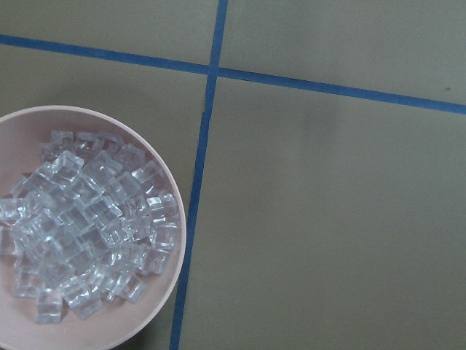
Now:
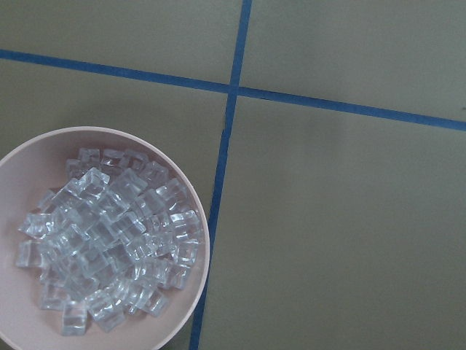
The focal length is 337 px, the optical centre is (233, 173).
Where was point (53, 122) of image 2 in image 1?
[26, 105]
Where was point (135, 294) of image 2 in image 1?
[111, 280]
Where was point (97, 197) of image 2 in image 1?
[71, 181]
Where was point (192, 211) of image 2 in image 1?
[170, 195]
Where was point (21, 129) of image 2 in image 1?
out of view
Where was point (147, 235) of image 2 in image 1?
[123, 219]
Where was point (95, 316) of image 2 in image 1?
[70, 303]
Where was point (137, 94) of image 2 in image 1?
[113, 75]
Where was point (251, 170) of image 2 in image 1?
[232, 154]
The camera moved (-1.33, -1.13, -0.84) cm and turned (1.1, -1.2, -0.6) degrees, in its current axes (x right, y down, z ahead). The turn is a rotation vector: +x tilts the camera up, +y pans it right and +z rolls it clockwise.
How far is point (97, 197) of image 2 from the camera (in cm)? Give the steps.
Same point in image 1: (71, 181)
Lens distortion: small
Without the rotation = (71, 181) rotated by (-1.1, 1.2, 0.6) degrees = (79, 186)
Shift in x = 79 - 97 = -18 px
Pixels from centre = 79 - 233 = -154 px
Depth = (focal length * move right - pixels from centre * move ahead) / shift = (337 * (-1.33) - (-154) * (-0.84)) / (-18) = (-448.21 - 129.36) / (-18) = -577.57 / (-18) = 32.1 cm
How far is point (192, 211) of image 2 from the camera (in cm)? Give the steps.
Same point in image 1: (170, 195)
Lens distortion: small
Without the rotation = (170, 195) rotated by (-1.1, 1.2, 0.6) degrees = (177, 201)
Shift in x = 177 - 192 = -15 px
Pixels from centre = 177 - 233 = -56 px
Depth = (focal length * move right - pixels from centre * move ahead) / shift = (337 * (-1.33) - (-56) * (-0.84)) / (-15) = (-448.21 - 47.04) / (-15) = -495.25 / (-15) = 33.0 cm
